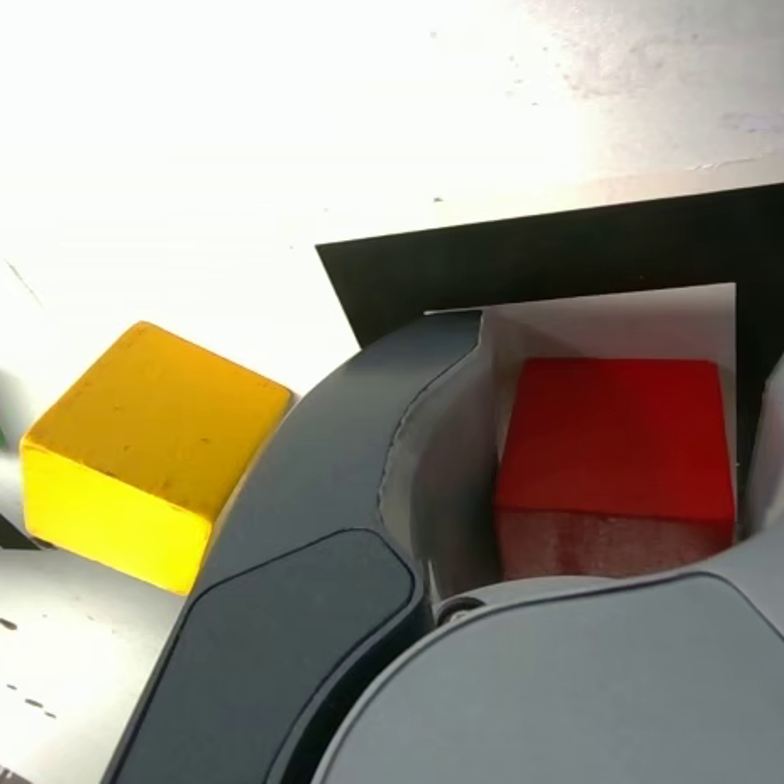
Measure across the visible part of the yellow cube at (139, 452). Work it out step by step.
Actual size ≈ 5.4 cm
Edges: (88, 556), (194, 344)
Size in pixels = √((194 − 88)² + (556 − 344)²) = 237 px
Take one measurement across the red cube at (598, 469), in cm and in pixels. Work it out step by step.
Actual size ≈ 4.0 cm
Edges: (500, 469), (728, 469)
Size in pixels = 728 − 500 = 228 px
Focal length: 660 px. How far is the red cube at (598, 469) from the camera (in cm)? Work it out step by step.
Distance = focal length × actual size / size in pixels = 660 × 4.0 / 228 = 11.6 cm
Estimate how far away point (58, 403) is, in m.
0.135
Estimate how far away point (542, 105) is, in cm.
10.7
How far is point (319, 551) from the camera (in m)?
0.075
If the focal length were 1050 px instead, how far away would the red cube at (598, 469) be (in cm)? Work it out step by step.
Distance = focal length × actual size / size in pixels = 1050 × 4.0 / 228 = 18.4 cm
